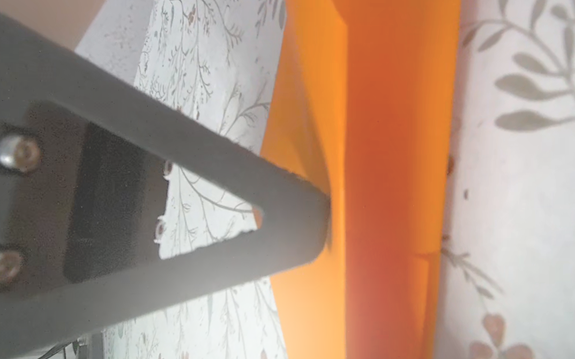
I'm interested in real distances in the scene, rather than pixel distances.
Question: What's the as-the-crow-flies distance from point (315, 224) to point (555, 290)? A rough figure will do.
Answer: The distance of point (315, 224) from point (555, 290) is about 0.05m.

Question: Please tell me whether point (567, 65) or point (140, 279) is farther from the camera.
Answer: Of point (567, 65) and point (140, 279), the one sitting further away is point (140, 279).

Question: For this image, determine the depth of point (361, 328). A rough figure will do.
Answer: Point (361, 328) sits 0.10m from the camera.

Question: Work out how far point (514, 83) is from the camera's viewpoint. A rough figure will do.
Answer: In this image, the depth of point (514, 83) is roughly 0.07m.

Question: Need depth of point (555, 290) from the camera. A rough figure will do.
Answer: The camera sees point (555, 290) at a depth of 0.06m.

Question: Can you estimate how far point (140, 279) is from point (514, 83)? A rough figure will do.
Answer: Measured point to point, point (514, 83) and point (140, 279) are 0.09m apart.

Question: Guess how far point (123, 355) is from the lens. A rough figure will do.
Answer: The scene depth at point (123, 355) is 0.34m.

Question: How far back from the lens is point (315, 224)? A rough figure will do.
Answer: The distance from the camera to point (315, 224) comes out to 0.09m.

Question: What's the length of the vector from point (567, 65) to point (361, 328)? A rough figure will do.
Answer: The 3D distance between point (567, 65) and point (361, 328) comes to 0.07m.

